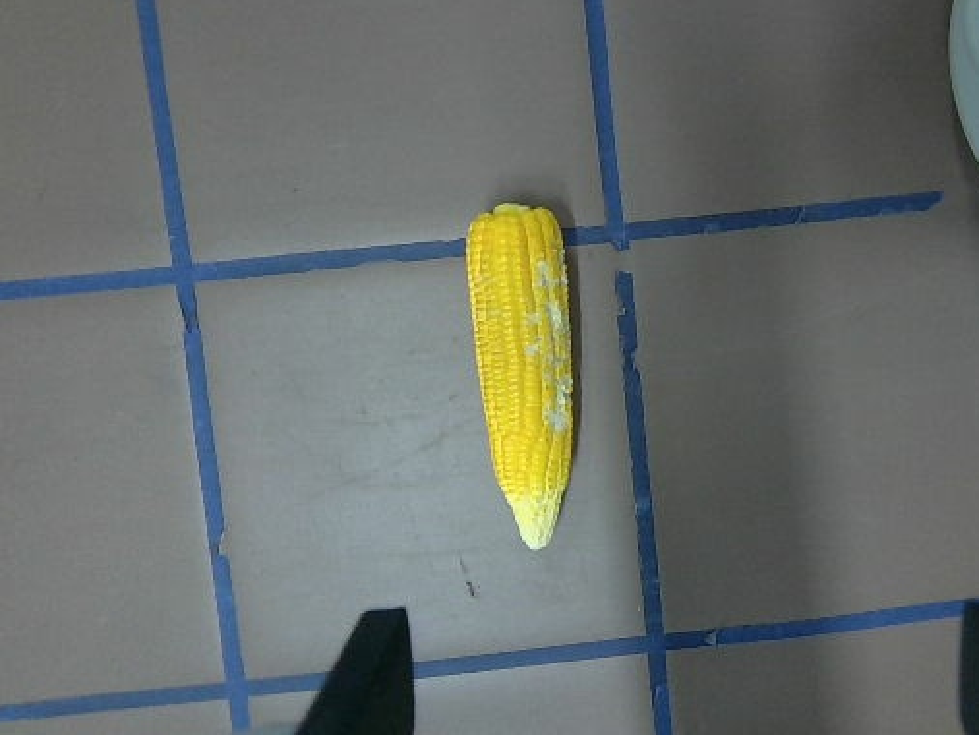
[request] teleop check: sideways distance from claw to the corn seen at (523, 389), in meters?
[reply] Something like 0.058 meters to the left.
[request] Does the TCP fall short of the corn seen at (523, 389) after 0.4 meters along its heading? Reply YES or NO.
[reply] NO
